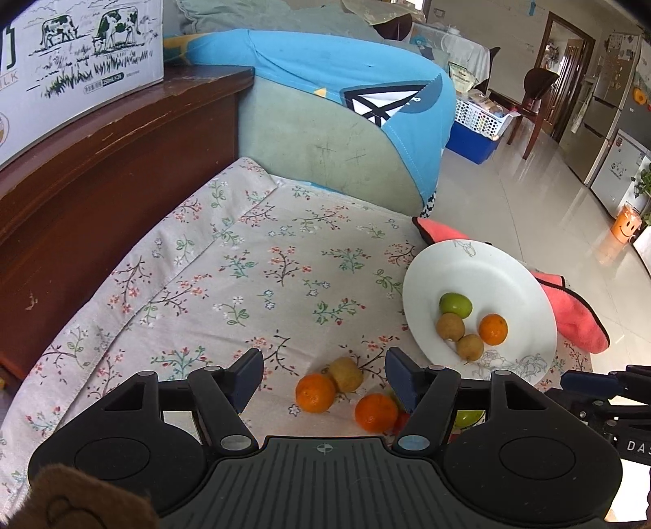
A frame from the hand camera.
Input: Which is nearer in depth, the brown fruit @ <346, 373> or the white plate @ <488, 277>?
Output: The brown fruit, by the look of it.
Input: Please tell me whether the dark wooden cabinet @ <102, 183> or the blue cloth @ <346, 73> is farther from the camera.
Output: The blue cloth lies farther out.
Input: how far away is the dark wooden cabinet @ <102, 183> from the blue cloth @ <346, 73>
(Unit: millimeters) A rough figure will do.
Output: My estimate is 319 mm.
